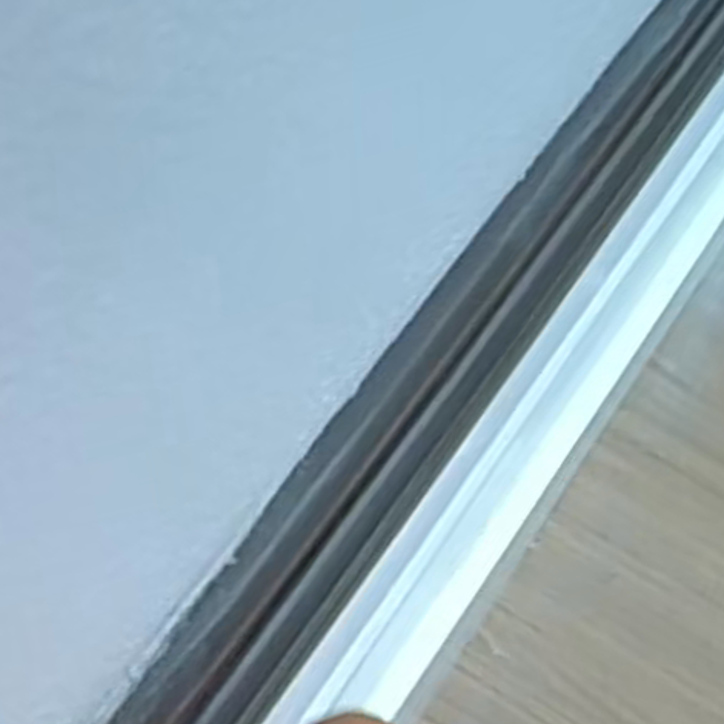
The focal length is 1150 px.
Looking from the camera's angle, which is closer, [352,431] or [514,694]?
[352,431]

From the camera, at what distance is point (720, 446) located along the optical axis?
2.397ft

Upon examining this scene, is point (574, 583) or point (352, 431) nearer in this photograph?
point (352, 431)

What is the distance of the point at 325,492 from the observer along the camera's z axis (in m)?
0.166

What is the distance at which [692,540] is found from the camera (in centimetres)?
69.8

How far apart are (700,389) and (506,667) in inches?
8.92

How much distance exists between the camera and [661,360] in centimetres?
75.7

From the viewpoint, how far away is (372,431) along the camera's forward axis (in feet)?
0.566

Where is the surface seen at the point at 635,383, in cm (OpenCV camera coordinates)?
(17.6, 1.5, 75.4)

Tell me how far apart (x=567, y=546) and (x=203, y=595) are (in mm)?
563

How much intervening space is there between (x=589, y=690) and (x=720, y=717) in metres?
0.073

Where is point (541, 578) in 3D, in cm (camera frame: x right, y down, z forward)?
(10.7, 12.9, 68.0)

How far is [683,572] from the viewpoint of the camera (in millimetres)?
685

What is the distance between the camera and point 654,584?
68.3cm

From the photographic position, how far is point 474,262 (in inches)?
7.44

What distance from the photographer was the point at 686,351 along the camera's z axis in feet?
2.486

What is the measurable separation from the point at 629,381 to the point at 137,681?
641 millimetres

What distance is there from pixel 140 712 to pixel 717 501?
2.029 ft

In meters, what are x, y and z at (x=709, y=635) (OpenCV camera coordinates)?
(0.203, 0.160, 0.667)
